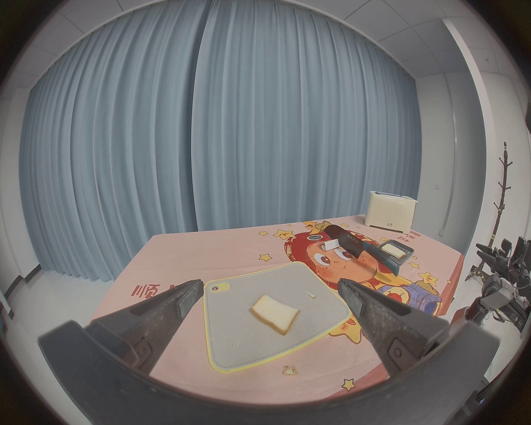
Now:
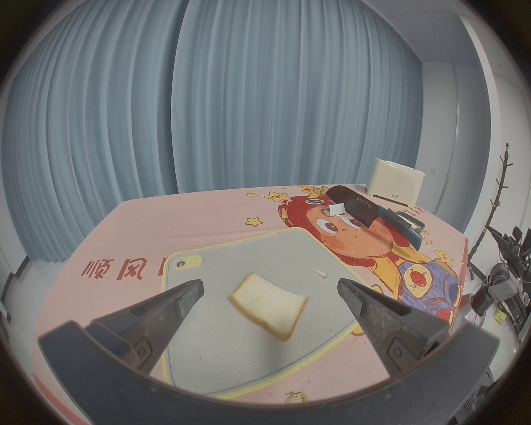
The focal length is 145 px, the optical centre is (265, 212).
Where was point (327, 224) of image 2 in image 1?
[322, 258]
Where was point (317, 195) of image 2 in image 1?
[318, 230]
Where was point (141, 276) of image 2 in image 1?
hidden
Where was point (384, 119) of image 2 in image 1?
[383, 145]
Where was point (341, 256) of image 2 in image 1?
[329, 283]
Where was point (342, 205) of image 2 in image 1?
[336, 240]
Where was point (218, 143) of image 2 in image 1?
[232, 182]
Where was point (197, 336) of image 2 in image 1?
[230, 332]
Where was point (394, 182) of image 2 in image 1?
[388, 212]
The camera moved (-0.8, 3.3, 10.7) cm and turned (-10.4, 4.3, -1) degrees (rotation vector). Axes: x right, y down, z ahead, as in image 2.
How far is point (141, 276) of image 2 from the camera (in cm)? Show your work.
Match in image 1: hidden, so can't triangulate
Estimated depth: about 15.7 cm
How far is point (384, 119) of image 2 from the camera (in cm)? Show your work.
Match in image 1: (383, 145)
Lens distortion: too large to triangulate
Estimated depth: about 107.6 cm
